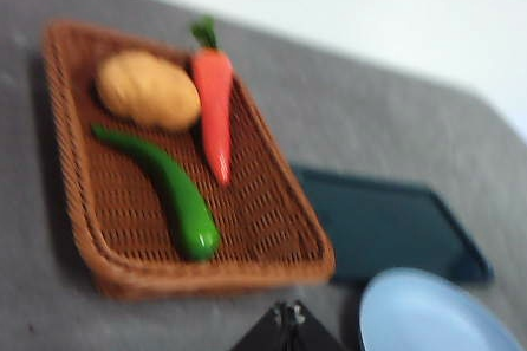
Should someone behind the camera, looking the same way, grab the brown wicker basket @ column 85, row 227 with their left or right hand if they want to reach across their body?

Right.

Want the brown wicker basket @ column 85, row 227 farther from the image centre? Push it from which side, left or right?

Right.

